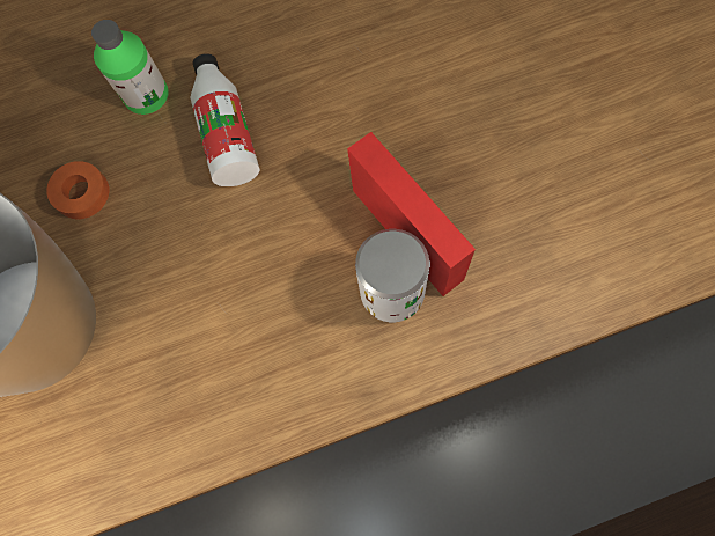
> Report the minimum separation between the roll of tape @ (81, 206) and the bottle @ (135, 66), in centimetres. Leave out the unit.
8.9
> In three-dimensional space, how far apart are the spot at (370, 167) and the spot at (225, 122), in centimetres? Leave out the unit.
19.9
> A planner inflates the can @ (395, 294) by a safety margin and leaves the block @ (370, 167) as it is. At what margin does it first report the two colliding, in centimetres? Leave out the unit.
0.4
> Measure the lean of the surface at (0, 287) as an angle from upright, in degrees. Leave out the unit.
90
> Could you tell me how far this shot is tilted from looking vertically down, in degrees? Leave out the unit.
18
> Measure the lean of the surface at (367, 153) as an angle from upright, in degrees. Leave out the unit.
90
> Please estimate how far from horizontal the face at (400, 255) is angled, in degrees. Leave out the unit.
0
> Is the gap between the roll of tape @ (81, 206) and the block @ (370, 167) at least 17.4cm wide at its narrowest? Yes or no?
yes
